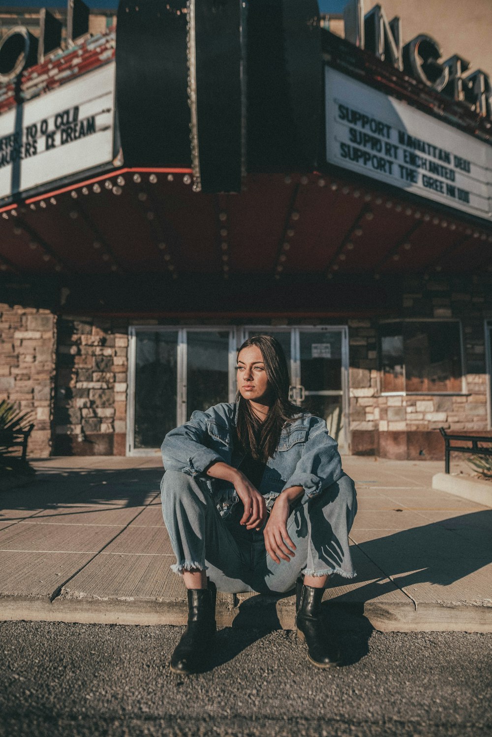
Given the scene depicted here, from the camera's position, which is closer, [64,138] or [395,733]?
[395,733]

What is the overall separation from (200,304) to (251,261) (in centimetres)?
145

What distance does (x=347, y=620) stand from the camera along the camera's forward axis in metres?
2.23

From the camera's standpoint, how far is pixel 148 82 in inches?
203

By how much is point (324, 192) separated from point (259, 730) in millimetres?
6021

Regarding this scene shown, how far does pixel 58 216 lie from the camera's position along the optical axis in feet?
22.0

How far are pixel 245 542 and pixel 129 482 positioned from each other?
4.42 m

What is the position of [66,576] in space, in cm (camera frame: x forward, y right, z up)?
(257, -106, -123)

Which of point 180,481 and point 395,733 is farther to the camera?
point 180,481

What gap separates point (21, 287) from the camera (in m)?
9.28

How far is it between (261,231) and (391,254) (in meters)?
2.71

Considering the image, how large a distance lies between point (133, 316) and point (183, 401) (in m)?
2.12

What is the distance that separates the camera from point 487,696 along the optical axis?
5.46 feet

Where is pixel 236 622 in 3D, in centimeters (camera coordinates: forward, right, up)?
(222, -5, -129)

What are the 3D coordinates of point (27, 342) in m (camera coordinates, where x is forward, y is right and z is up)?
(9.20, -4.62, 0.55)

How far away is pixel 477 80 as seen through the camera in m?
7.99

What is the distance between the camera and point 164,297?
9.12m

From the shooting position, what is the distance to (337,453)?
6.45 ft

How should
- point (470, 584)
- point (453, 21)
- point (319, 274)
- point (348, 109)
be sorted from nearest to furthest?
point (470, 584), point (348, 109), point (319, 274), point (453, 21)

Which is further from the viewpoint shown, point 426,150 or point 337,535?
point 426,150

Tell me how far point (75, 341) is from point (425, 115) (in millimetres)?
7709

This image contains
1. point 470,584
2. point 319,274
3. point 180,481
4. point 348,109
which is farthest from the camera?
point 319,274

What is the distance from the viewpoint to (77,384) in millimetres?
9273
